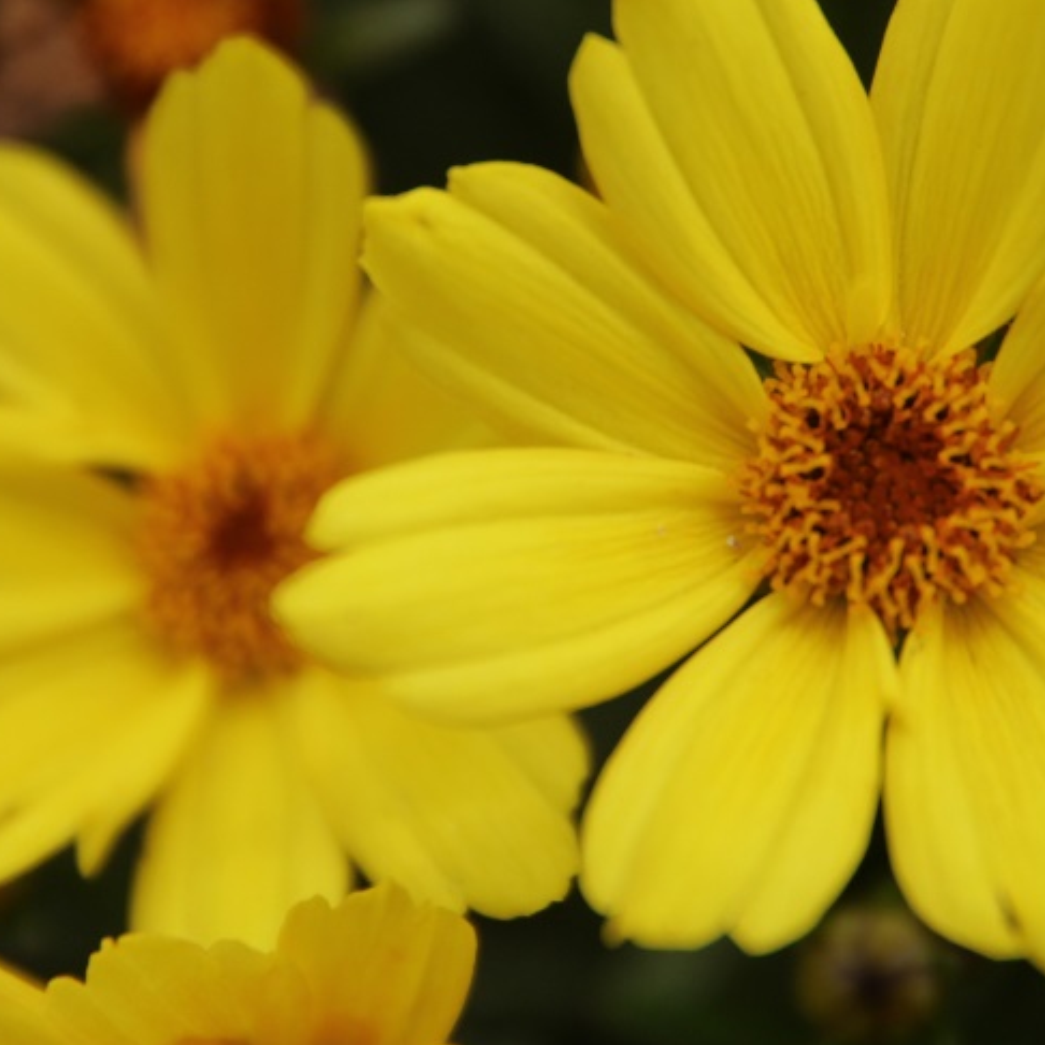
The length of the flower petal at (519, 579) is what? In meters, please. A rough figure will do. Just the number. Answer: 0.02
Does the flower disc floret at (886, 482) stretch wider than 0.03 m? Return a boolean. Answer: False
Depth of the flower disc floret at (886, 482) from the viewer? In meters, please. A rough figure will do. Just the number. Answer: 0.17
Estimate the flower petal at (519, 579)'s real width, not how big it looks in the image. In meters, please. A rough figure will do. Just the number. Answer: 0.01
